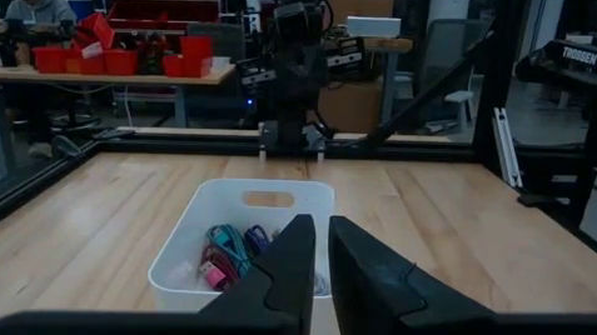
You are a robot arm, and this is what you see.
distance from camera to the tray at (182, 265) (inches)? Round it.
14in

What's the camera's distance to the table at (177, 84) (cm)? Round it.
208cm

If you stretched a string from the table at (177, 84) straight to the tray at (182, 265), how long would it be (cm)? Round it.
187cm

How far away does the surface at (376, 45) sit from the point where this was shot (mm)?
2185mm

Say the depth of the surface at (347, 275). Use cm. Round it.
9cm

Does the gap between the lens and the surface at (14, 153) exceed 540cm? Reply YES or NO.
NO

